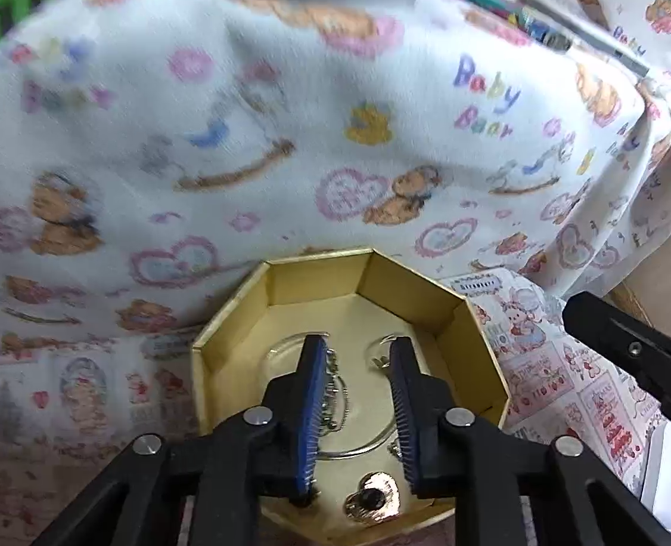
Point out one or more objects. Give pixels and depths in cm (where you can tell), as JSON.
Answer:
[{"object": "gold octagonal box", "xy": [469, 332], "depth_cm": 15.8}, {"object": "chain", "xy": [335, 391]}, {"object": "thin bangle", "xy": [362, 442]}]

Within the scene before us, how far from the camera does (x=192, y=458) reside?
2.75 inches

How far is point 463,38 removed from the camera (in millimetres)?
93

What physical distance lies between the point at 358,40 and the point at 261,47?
0.083ft

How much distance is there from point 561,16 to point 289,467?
0.793 feet

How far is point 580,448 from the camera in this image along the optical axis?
60mm

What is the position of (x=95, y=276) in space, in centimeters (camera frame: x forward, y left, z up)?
(12.3, 9.6, -0.3)

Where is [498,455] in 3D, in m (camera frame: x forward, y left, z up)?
(0.063, -0.033, -0.038)

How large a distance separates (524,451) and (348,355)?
11.5cm

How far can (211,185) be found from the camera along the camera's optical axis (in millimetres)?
112

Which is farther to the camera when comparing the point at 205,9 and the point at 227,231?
the point at 227,231

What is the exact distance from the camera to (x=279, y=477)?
6.6 centimetres

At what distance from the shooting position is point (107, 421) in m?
0.137

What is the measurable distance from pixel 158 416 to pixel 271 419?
0.099m

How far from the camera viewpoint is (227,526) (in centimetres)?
4.9

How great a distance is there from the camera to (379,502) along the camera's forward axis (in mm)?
135

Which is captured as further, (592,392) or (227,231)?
(592,392)

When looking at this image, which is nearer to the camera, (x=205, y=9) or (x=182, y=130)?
(x=205, y=9)
